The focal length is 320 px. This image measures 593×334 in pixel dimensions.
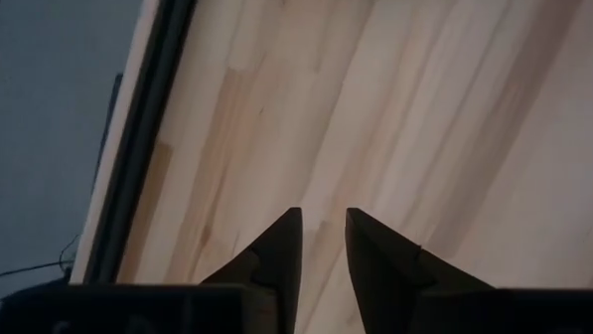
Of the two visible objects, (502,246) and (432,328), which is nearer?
(432,328)

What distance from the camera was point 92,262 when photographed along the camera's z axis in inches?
10.96

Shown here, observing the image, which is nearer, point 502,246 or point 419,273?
point 419,273

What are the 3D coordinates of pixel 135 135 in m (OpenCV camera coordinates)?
(-0.130, -0.025, 0.260)

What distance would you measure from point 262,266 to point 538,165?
271 millimetres

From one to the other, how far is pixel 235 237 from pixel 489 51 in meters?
0.248

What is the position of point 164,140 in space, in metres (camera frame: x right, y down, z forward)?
(-0.109, -0.022, 0.265)

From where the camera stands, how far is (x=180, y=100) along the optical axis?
0.851 ft

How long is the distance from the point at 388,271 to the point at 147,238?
26.0cm

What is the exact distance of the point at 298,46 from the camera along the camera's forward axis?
0.247 m

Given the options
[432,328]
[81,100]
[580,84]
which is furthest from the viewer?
[81,100]

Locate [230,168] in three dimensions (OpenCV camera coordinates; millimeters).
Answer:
(-54, 1, 266)

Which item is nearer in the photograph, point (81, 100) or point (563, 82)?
point (563, 82)

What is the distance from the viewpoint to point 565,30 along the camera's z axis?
233 mm

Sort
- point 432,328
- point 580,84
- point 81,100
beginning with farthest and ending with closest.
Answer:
1. point 81,100
2. point 580,84
3. point 432,328

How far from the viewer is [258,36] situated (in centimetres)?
24.8

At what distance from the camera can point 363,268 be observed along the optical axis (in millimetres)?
90

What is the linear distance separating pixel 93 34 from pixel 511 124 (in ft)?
3.727

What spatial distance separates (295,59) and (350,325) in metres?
0.231

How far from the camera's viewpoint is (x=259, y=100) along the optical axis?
0.839ft

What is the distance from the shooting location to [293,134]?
0.258m

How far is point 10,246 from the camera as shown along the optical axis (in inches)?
47.60

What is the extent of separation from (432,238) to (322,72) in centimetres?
16.2
